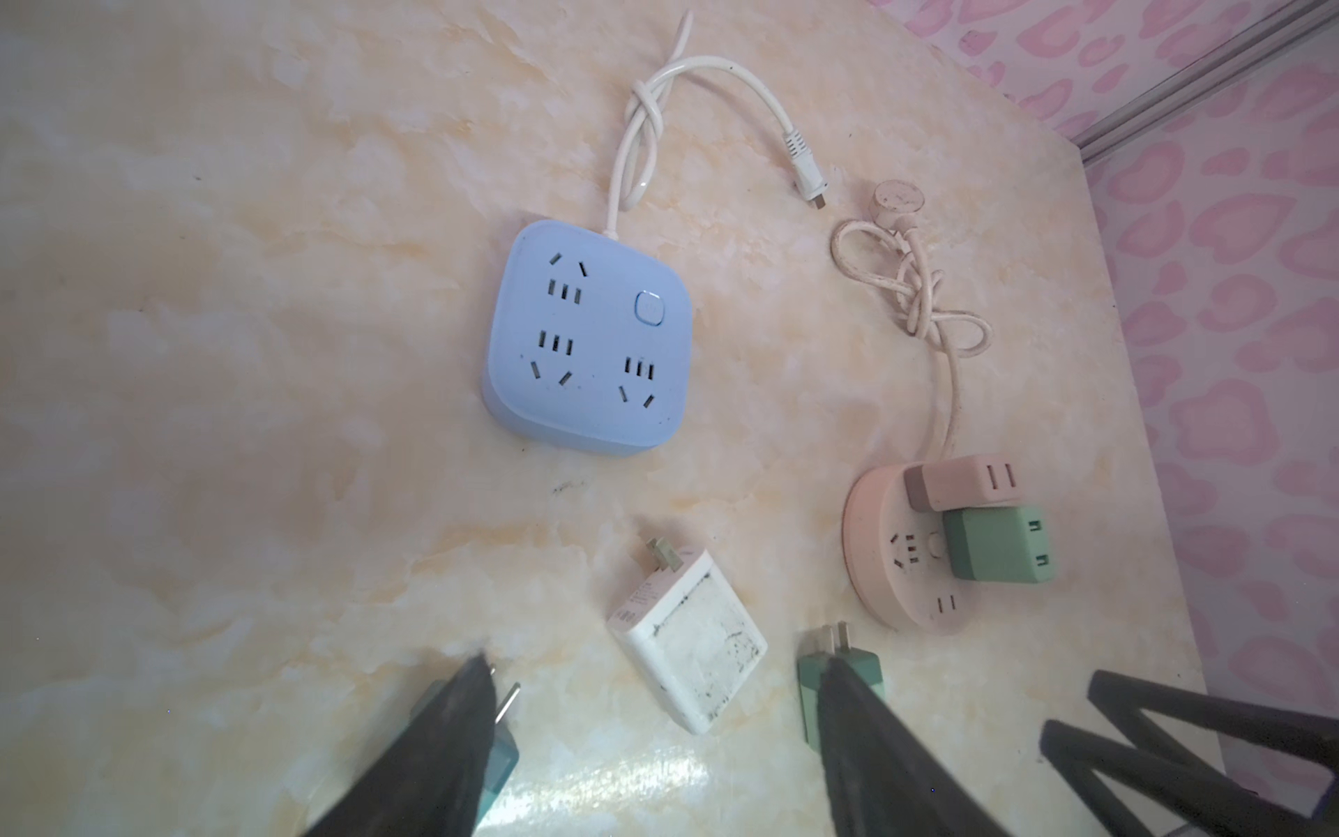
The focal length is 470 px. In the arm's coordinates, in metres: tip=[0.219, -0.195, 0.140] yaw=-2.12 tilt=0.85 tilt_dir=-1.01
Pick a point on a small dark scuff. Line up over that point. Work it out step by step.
Small dark scuff: at (567, 485)
Going straight down, the gripper lands at: (519, 612)
Error right in the image ~ 0.020 m
Error up in the image ~ 0.054 m
Image right, in the arm's axes = (cos(yaw), sin(yaw)) = (cos(-2.12), sin(-2.12)) = (-0.522, -0.853)
Image up, in the arm's axes = (-sin(yaw), cos(yaw)) = (0.853, -0.522)
Move = error right * image right + error up * image up = 0.020 * (-0.522, -0.853) + 0.054 * (0.853, -0.522) = (0.036, -0.045) m
New position = tip + move = (0.219, -0.195) + (0.036, -0.045) = (0.255, -0.240) m
Distance to move = sqrt(0.036**2 + (-0.045)**2) = 0.058 m
Lined up already (within 0.02 m)? 0.058 >= 0.02, so no
